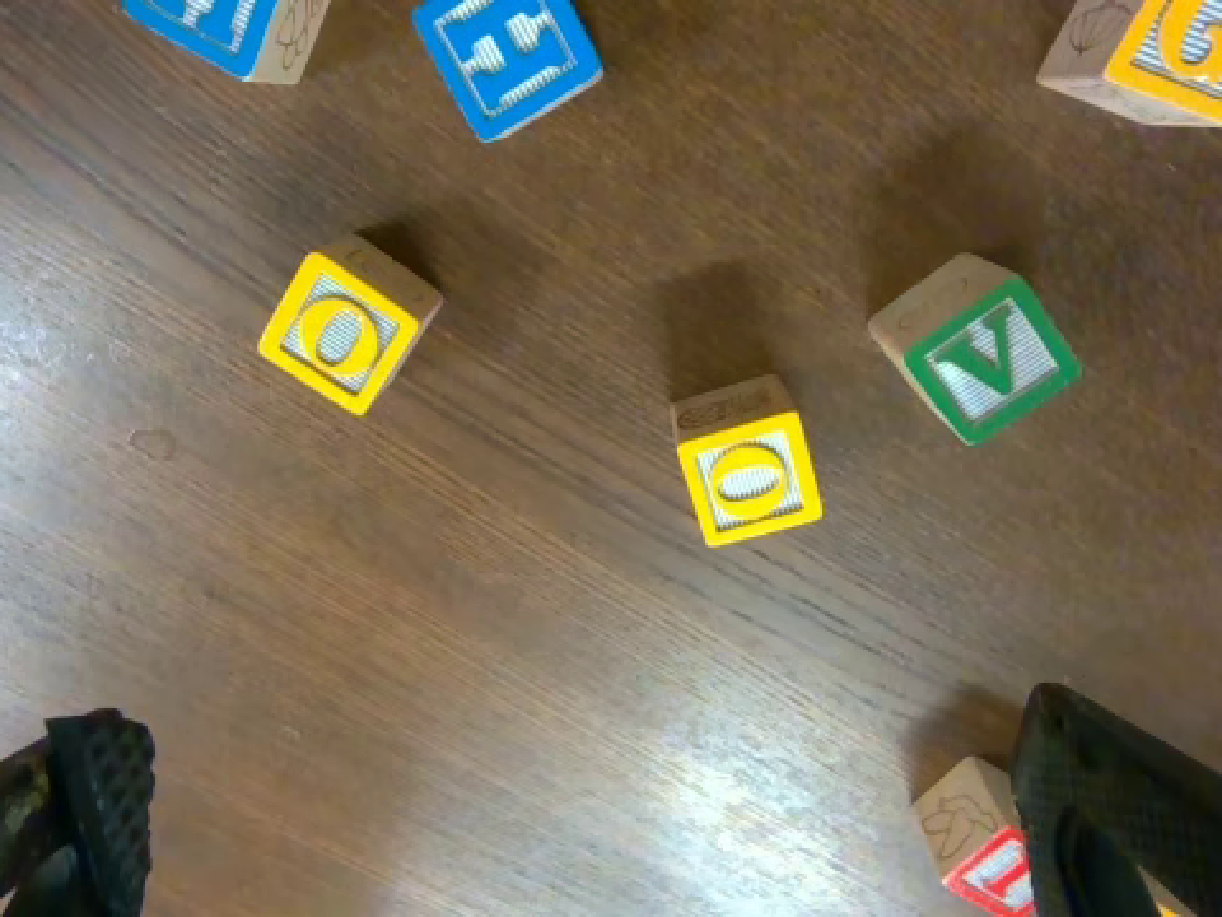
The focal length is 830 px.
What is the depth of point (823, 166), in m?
0.202
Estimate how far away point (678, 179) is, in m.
0.206
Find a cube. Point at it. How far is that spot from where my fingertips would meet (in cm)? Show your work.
Where the fingertips would meet: pixel (546, 752), depth ≈ 9.5 cm
Cube: pixel (739, 429), depth ≈ 19.9 cm
Ahead = object depth − fingertip depth = 19.9 − 9.5 = 10.4 cm
Right of the fingertips ≈ 4.5 cm
Down from the fingertips ≈ -4.1 cm
Distance = √(ahead² + right² + down²) = √(10.4² + 4.5² + (-4.1)²) = 12.1 cm
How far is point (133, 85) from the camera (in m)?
0.208
